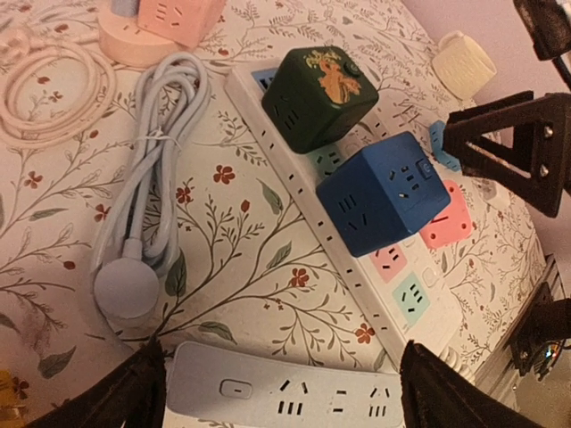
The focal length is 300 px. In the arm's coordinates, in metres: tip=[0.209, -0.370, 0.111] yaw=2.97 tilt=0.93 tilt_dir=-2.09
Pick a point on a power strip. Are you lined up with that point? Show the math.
Power strip: at (217, 383)
Where the gripper would land if it went straight down: (227, 350)
Error right in the picture ~ -0.006 m
Error up in the picture ~ -0.020 m
Picture right, in the arm's axes = (cos(yaw), sin(yaw)) = (cos(2.97), sin(2.97)) = (-0.985, 0.171)
Picture up, in the arm's axes = (-sin(yaw), cos(yaw)) = (-0.171, -0.985)
Move = error right * picture right + error up * picture up = -0.006 * (-0.985, 0.171) + (-0.020) * (-0.171, -0.985) = (0.009, 0.019) m
New position = tip + move = (0.209, -0.370) + (0.009, 0.019) = (0.218, -0.351) m
Length of the move = sqrt(0.009**2 + 0.019**2) = 0.021 m
Lined up (within 0.02 m)? 0.021 >= 0.02, so no
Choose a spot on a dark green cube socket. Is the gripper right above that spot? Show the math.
Dark green cube socket: at (318, 95)
Where the gripper would land if it went straight down: (227, 350)
Error right in the picture ~ 0.031 m
Error up in the picture ~ 0.144 m
Picture right, in the arm's axes = (cos(yaw), sin(yaw)) = (cos(2.97), sin(2.97)) = (-0.985, 0.171)
Picture up, in the arm's axes = (-sin(yaw), cos(yaw)) = (-0.171, -0.985)
Move = error right * picture right + error up * picture up = 0.031 * (-0.985, 0.171) + 0.144 * (-0.171, -0.985) = (-0.055, -0.137) m
New position = tip + move = (0.209, -0.370) + (-0.055, -0.137) = (0.154, -0.507) m
Length of the move = sqrt((-0.055)**2 + (-0.137)**2) = 0.148 m
Lined up (within 0.02 m)? 0.148 >= 0.02, so no
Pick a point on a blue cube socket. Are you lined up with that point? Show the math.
Blue cube socket: at (385, 193)
Where the gripper would land if it went straight down: (227, 350)
Error right in the picture ~ 0.070 m
Error up in the picture ~ 0.084 m
Picture right, in the arm's axes = (cos(yaw), sin(yaw)) = (cos(2.97), sin(2.97)) = (-0.985, 0.171)
Picture up, in the arm's axes = (-sin(yaw), cos(yaw)) = (-0.171, -0.985)
Move = error right * picture right + error up * picture up = 0.070 * (-0.985, 0.171) + 0.084 * (-0.171, -0.985) = (-0.083, -0.071) m
New position = tip + move = (0.209, -0.370) + (-0.083, -0.071) = (0.126, -0.441) m
Length of the move = sqrt((-0.083)**2 + (-0.071)**2) = 0.109 m
Lined up (within 0.02 m)? 0.109 >= 0.02, so no
